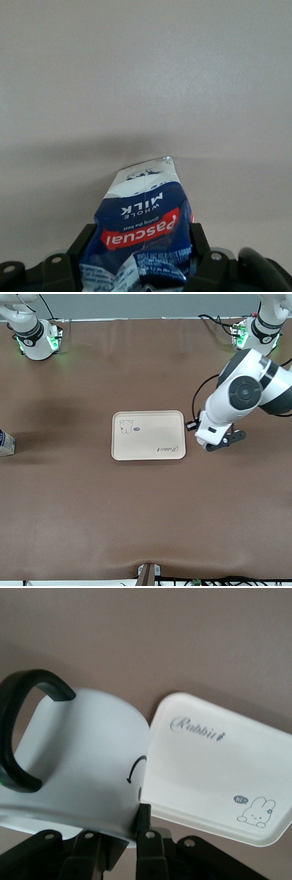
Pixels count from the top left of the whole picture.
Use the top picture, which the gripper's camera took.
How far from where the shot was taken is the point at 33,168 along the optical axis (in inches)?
12.18

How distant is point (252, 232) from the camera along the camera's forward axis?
0.318 m

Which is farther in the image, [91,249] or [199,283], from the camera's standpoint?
[91,249]

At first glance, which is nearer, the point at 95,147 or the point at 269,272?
the point at 269,272

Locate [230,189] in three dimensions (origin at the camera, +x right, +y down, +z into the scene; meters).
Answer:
(0.114, 0.058, 0.309)

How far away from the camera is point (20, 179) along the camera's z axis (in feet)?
1.022

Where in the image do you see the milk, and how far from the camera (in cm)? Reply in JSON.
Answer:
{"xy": [145, 222], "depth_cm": 14.3}

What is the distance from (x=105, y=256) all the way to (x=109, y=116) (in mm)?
201

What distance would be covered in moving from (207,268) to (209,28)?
27.2 centimetres

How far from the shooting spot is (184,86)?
0.958ft

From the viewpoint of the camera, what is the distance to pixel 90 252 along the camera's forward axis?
0.127 metres

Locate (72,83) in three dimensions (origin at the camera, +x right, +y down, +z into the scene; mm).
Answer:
(-90, -77, 294)

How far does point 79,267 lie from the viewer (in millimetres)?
120

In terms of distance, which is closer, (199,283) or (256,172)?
(199,283)

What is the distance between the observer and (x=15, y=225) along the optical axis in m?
0.320

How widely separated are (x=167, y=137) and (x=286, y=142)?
0.157 m

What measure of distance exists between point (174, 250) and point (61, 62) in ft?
0.857

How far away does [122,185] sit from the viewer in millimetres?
211
